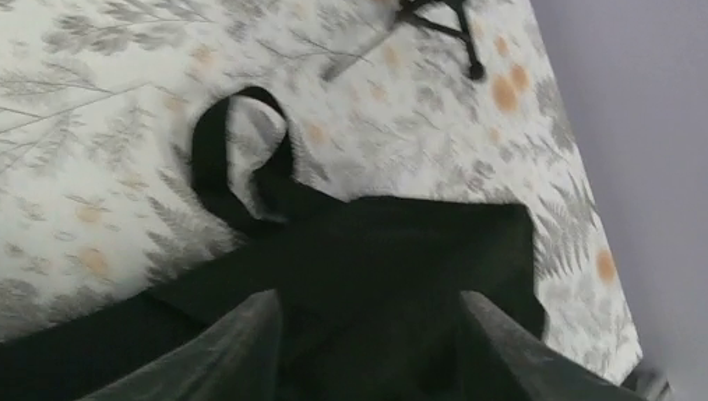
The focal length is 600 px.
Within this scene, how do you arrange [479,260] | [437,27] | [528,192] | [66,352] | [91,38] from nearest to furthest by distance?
[66,352], [479,260], [91,38], [437,27], [528,192]

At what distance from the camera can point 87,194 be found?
1.097ft

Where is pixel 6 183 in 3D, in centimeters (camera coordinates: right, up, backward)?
(-17.7, 0.8, -31.1)

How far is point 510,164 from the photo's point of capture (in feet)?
1.956

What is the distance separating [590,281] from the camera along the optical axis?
0.650m

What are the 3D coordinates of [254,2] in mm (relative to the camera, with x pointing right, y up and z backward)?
(-70, 140, -435)

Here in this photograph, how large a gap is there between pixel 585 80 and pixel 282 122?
1.389 feet

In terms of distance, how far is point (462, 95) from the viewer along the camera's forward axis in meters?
0.568

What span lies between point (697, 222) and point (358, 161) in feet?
1.389

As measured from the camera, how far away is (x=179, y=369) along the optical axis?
0.305 feet

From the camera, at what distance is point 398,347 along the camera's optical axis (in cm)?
24.6

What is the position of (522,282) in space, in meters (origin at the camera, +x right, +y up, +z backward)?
(0.095, -0.046, -0.332)

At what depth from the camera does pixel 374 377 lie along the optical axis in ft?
0.754

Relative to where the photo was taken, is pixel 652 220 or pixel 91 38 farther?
pixel 652 220

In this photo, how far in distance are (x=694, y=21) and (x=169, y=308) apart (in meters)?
0.586

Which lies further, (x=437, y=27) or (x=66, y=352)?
(x=437, y=27)

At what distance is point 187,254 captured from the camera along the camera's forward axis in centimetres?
36.5

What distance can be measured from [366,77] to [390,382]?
31.1cm

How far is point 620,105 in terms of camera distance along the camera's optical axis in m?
0.674

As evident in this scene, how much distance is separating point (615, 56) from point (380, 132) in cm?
33.7

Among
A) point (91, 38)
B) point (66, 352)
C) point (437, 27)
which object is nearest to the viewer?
point (66, 352)

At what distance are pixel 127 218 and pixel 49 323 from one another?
0.228ft
